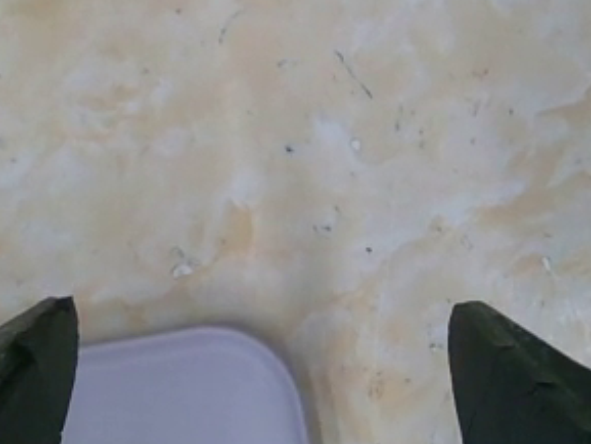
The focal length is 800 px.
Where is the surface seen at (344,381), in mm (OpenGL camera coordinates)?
(18, -60, -302)

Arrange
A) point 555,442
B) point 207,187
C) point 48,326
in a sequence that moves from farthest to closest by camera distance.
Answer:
point 207,187
point 48,326
point 555,442

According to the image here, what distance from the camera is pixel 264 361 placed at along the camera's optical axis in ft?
0.997

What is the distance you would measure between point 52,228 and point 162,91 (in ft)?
0.235

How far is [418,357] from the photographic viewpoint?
300 mm

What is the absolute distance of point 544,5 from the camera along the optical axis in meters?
0.311

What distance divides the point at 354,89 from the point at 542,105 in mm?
72

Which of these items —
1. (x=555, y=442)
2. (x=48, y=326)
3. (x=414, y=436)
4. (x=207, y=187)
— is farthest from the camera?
(x=207, y=187)

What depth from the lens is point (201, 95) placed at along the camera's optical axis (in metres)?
0.324

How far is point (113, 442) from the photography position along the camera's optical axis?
0.308 meters

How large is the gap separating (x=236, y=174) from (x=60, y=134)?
0.252ft

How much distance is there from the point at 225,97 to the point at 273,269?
0.236 feet

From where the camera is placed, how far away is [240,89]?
1.058ft

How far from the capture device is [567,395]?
3.89 inches

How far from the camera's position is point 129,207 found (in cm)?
32.2

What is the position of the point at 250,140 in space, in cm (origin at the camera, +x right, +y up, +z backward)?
(-1.8, 3.3, -31.9)

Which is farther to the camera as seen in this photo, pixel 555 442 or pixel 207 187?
pixel 207 187

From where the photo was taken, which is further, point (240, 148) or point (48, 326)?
point (240, 148)

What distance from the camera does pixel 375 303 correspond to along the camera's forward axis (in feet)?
0.998

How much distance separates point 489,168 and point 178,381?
0.144m

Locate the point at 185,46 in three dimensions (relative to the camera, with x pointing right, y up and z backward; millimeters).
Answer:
(-45, 72, -328)

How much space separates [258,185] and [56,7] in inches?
4.66

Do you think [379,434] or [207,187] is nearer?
[379,434]
